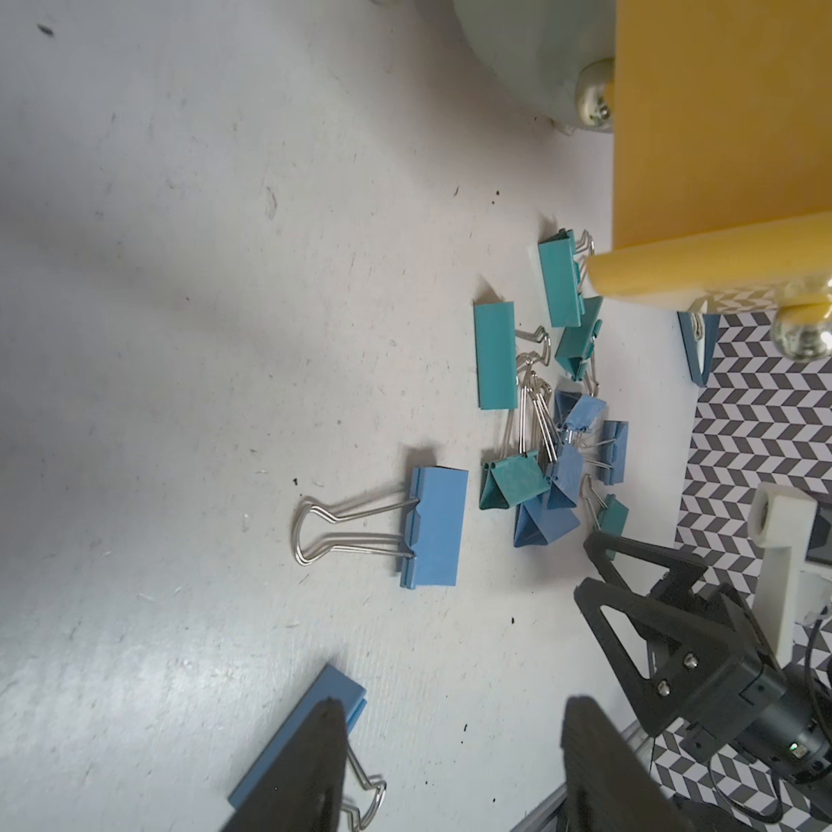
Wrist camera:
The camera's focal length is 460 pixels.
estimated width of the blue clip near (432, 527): 3 cm.
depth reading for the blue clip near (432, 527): 21 cm.
